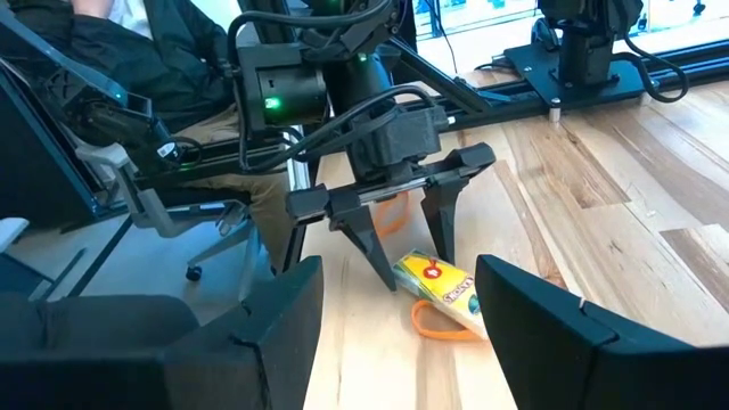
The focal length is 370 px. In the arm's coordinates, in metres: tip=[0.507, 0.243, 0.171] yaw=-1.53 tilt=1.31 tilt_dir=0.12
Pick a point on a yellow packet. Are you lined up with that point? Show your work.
Yellow packet: at (428, 277)
Where the gripper would land, going straight down: below the picture
Error right in the picture ≈ -0.006 m
Error up in the picture ≈ 0.128 m
Picture right, in the arm's axes = (cos(yaw), sin(yaw)) = (cos(-1.53), sin(-1.53)) = (0.041, -0.999)
Picture up, in the arm's axes = (-sin(yaw), cos(yaw)) = (0.999, 0.041)
Move = error right × picture right + error up × picture up = -0.006 × (0.041, -0.999) + 0.128 × (0.999, 0.041) = (0.128, 0.011) m
Target = tip + move = (0.507, 0.243) + (0.128, 0.011) = (0.635, 0.254) m
Length of the move = √(0.128² + 0.011²) = 0.128 m
Lined up (within 0.02 m)? 0.128 ≥ 0.02, so no
